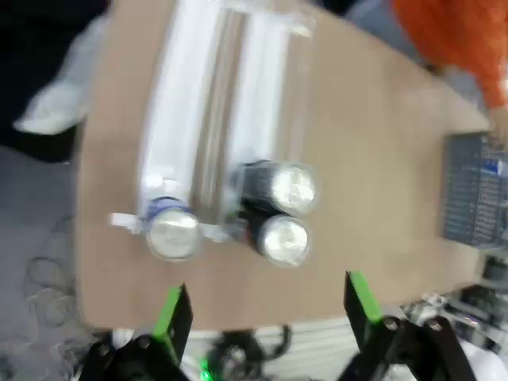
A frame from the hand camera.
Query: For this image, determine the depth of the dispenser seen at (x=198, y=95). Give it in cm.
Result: about 38 cm
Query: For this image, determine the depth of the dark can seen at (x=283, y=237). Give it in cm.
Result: about 30 cm
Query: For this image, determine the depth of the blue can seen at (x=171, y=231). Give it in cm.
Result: about 25 cm
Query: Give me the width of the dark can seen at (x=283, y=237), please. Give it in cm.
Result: about 5 cm
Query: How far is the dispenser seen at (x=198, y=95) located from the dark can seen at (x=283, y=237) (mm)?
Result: about 236 mm
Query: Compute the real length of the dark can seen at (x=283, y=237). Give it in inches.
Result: about 3 in
